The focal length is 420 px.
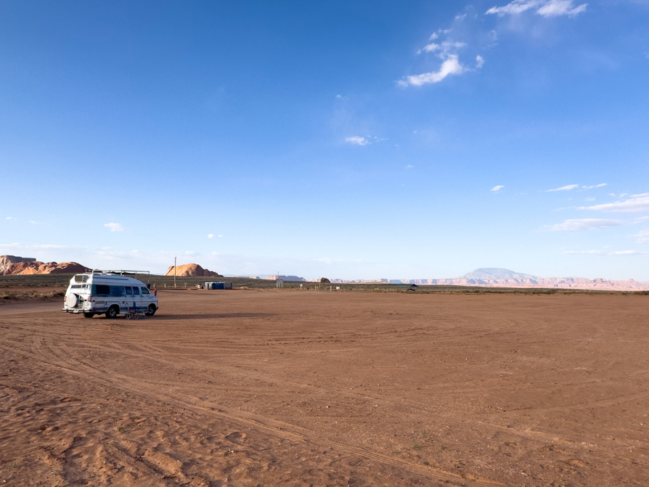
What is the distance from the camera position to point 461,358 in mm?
13634

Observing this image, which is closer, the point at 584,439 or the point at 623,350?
the point at 584,439

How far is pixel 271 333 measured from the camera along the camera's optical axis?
18.8 meters

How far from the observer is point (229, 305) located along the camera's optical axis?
3615 cm

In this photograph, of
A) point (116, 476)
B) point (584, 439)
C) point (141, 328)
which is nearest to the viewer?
point (116, 476)

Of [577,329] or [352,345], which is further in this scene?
[577,329]

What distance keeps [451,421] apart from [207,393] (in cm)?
497

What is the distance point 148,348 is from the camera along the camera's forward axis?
14.4 metres

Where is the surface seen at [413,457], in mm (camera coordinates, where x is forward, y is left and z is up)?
(5996, -1253, -3052)

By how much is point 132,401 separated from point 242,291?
66.4 meters

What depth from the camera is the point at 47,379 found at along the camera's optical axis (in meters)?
9.45

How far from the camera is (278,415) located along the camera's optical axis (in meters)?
7.65

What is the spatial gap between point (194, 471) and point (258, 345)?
1064 centimetres

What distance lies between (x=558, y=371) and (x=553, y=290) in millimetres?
71750

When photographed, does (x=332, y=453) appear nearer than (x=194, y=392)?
Yes

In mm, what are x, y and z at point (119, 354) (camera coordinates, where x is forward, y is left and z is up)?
(13108, 6588, -3590)

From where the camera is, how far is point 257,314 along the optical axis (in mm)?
28148

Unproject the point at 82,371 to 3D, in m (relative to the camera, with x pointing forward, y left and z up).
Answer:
(10.56, 6.29, -3.34)

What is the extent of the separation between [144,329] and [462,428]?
16.8m

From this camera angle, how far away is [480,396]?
9.43 m

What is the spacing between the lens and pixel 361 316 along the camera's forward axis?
27017mm

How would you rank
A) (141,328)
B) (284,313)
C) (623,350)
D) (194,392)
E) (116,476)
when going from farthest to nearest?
(284,313)
(141,328)
(623,350)
(194,392)
(116,476)

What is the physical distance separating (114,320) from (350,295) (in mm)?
40939
